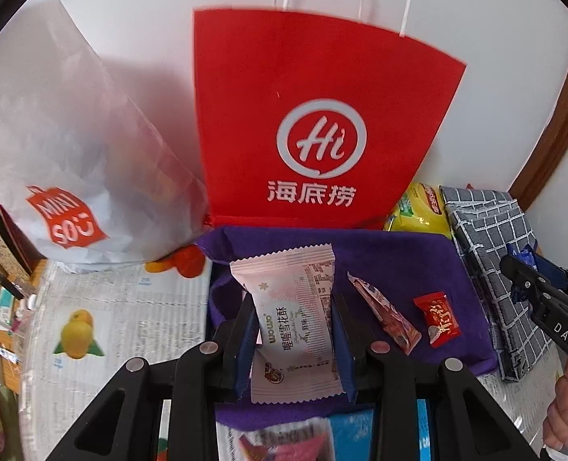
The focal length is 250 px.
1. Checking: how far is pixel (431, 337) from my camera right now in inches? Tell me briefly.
Pixel (431, 337) sits about 9.4 inches away.
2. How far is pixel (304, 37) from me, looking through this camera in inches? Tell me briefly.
That's 5.6 inches.
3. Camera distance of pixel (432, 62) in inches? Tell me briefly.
5.7 inches or so.
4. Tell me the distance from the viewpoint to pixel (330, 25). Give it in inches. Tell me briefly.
Around 5.2 inches.
